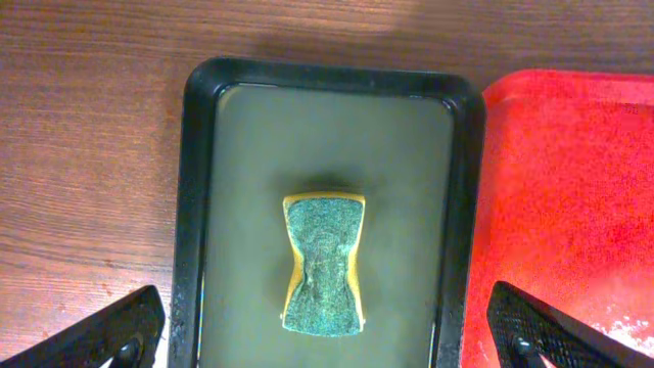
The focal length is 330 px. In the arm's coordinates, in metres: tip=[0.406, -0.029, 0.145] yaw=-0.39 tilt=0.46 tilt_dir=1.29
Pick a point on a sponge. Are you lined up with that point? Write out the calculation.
Sponge: at (323, 214)
Spot straight below the gripper: (336, 236)
Gap right in the picture ≈ -0.009 m
Gap up in the picture ≈ 0.015 m
Picture right, in the arm's axes = (cos(yaw), sin(yaw)) = (cos(-0.39), sin(-0.39)) = (0.925, -0.380)
Picture up, in the arm's axes = (-sin(yaw), cos(yaw)) = (0.380, 0.925)
Move = gap right × picture right + gap up × picture up = -0.009 × (0.925, -0.380) + 0.015 × (0.380, 0.925) = (-0.003, 0.017) m
Goal = tip + move = (0.406, -0.029) + (-0.003, 0.017) = (0.403, -0.012) m
Distance to move = √((-0.003)² + 0.017²) = 0.017 m
Lined up (within 0.02 m)? 0.017 < 0.02, so yes
